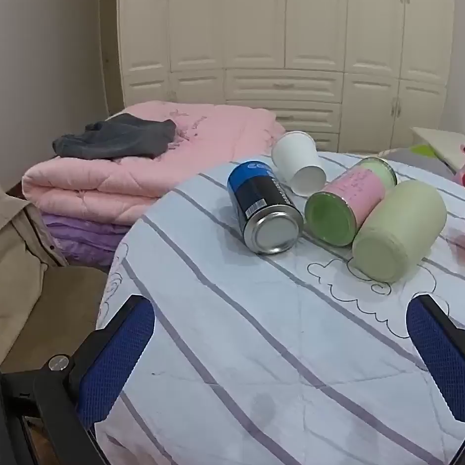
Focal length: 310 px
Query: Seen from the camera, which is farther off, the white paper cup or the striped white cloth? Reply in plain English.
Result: It's the white paper cup.
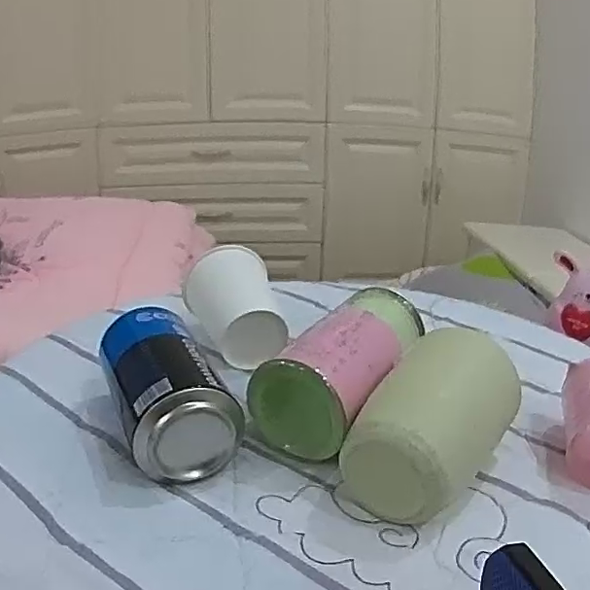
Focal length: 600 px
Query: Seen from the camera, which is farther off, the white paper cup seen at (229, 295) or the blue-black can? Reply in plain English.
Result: It's the white paper cup.
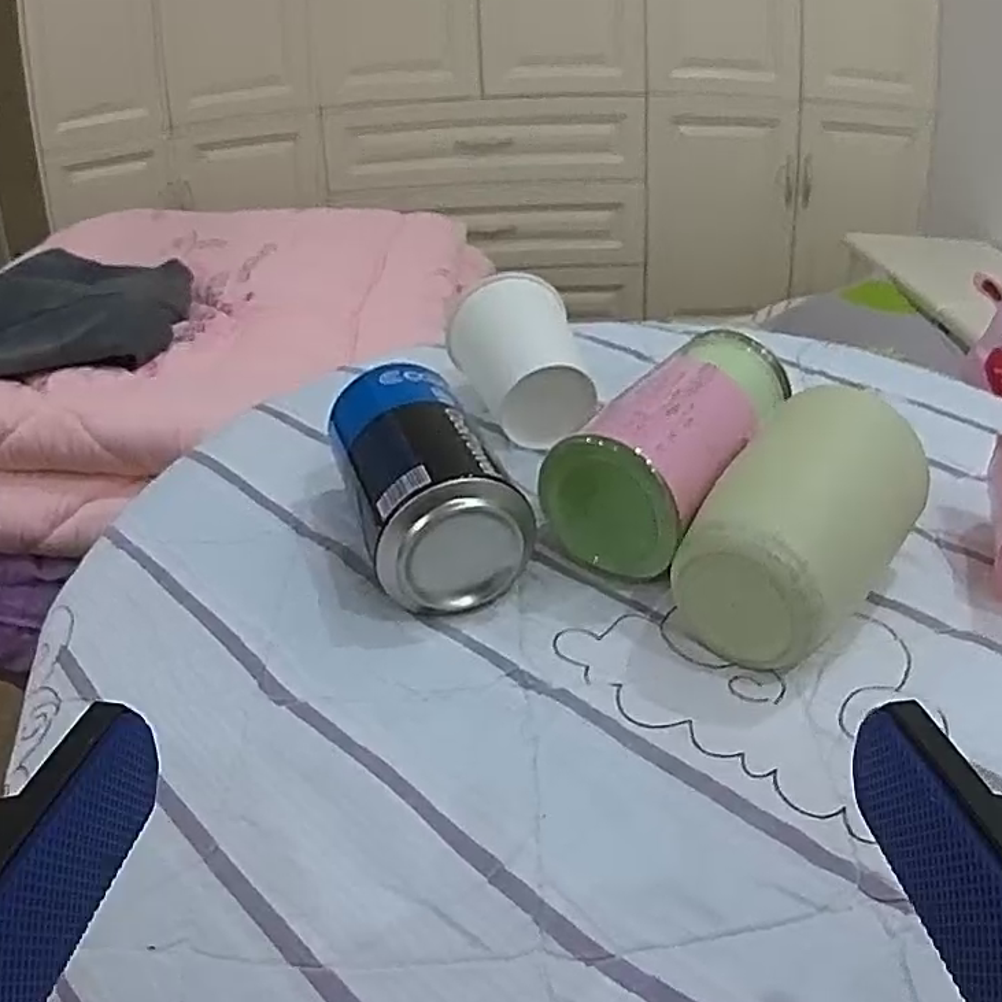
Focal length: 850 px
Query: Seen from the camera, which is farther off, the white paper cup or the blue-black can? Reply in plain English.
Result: It's the white paper cup.
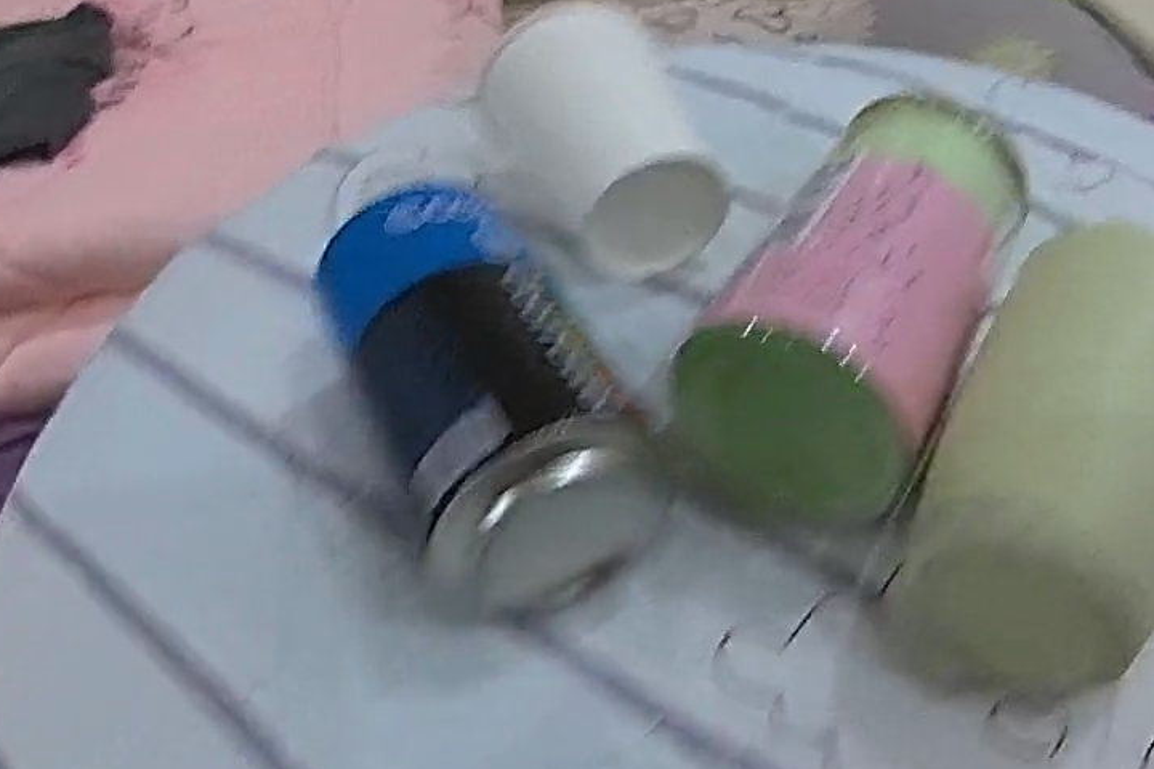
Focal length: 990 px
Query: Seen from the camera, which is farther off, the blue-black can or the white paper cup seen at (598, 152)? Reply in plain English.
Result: It's the white paper cup.
